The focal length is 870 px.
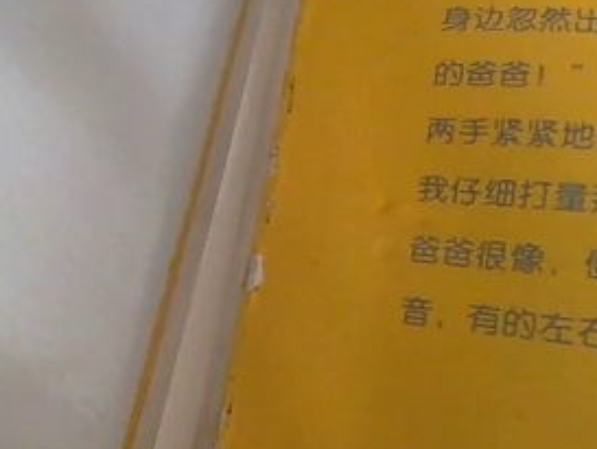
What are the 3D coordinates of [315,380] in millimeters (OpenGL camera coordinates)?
(2, -18, -103)

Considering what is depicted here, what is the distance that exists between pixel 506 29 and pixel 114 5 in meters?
0.053

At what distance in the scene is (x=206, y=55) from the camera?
12.3cm

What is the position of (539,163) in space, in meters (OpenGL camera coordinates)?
(0.031, 0.008, -0.116)

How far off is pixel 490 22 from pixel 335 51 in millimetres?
21

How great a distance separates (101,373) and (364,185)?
0.041 metres

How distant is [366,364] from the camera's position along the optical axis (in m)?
0.105

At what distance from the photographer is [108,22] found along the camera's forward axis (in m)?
0.116

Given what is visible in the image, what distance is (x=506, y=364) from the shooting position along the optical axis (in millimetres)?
110

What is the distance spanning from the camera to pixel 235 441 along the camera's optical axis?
0.100 metres

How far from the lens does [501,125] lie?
116mm

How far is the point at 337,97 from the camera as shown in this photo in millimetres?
114

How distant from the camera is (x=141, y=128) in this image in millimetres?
116

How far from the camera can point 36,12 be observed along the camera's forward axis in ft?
0.363

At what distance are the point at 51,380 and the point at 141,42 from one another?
1.86 inches

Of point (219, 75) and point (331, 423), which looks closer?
point (331, 423)

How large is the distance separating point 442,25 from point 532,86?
0.56 inches

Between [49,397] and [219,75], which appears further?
[219,75]

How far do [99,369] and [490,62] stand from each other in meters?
0.065

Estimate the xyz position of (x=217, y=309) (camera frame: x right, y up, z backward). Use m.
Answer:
(-0.010, -0.011, -0.107)
